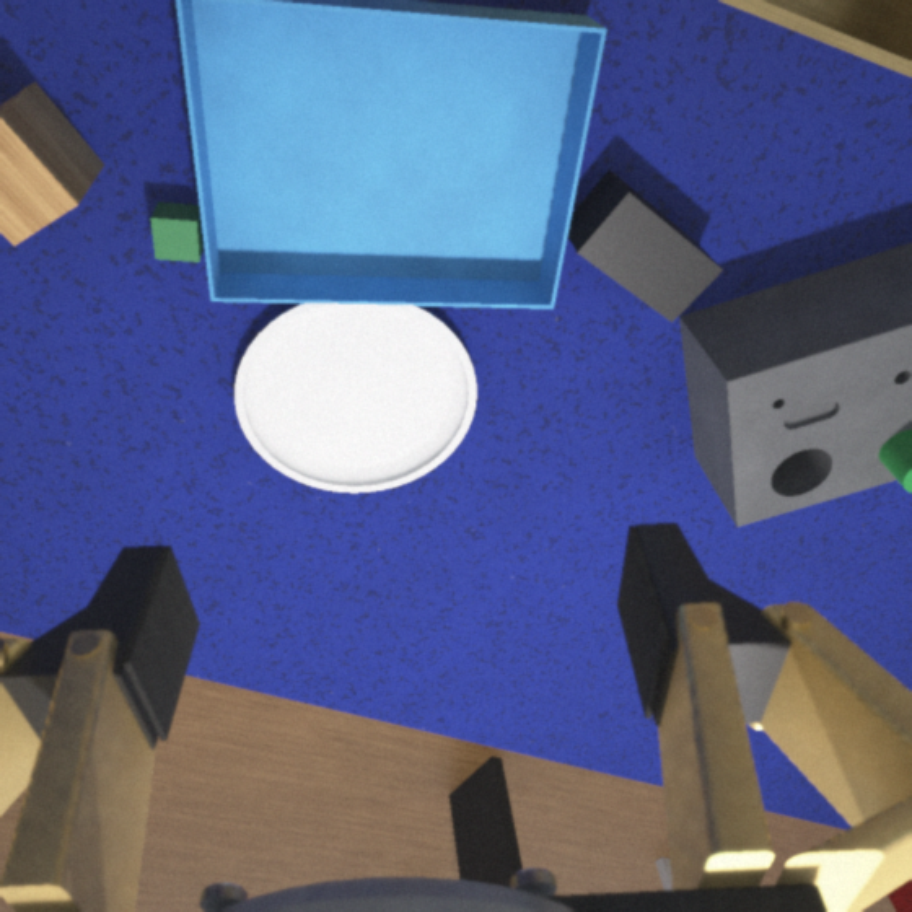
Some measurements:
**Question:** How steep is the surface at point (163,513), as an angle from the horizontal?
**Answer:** 0 deg

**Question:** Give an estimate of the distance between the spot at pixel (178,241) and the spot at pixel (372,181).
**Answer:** 99 mm

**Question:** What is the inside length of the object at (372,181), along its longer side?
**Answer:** 173 mm

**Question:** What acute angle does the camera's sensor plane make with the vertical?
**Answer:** 50 deg

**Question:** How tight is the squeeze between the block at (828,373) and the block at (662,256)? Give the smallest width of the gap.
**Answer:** 26 mm

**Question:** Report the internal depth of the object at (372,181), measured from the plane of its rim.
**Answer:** 29 mm

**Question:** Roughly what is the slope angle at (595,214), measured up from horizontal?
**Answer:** 90 deg

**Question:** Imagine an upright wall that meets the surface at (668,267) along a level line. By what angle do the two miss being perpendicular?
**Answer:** 0 deg

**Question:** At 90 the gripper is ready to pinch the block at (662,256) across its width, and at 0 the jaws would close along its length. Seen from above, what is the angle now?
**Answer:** 39 deg

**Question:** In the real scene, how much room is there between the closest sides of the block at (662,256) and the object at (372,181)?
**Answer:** 6 mm

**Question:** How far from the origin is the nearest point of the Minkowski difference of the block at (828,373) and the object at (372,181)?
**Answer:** 91 mm

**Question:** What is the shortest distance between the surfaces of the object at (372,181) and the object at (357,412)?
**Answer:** 4 mm

